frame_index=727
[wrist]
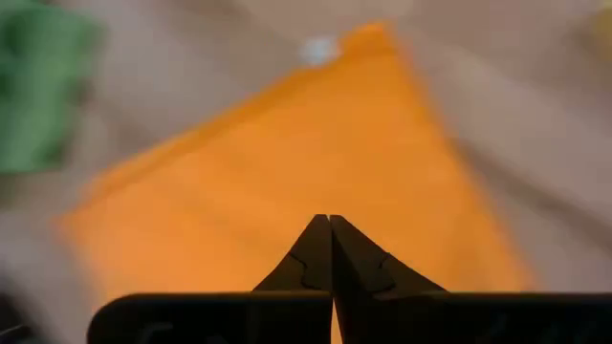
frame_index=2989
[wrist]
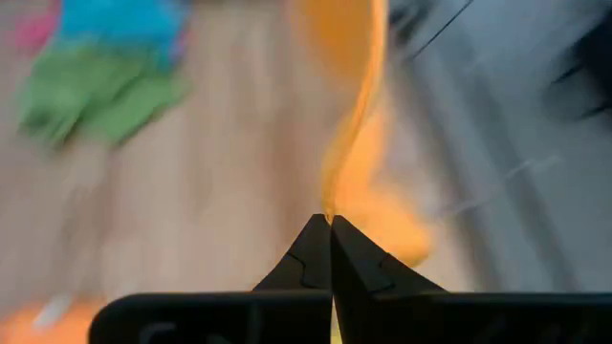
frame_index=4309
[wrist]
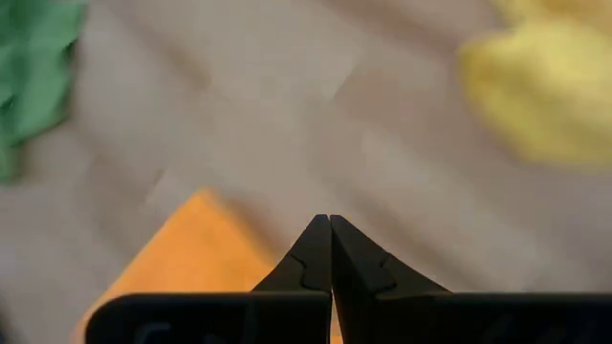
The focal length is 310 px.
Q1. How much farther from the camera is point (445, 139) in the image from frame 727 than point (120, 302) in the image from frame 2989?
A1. 6.2 in

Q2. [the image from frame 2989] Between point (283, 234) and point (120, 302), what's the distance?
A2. approx. 16.4 in

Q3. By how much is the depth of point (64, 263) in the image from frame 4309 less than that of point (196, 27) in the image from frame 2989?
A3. 10.5 in

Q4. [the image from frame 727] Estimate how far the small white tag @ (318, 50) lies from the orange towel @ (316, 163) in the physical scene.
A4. approx. 3.2 in

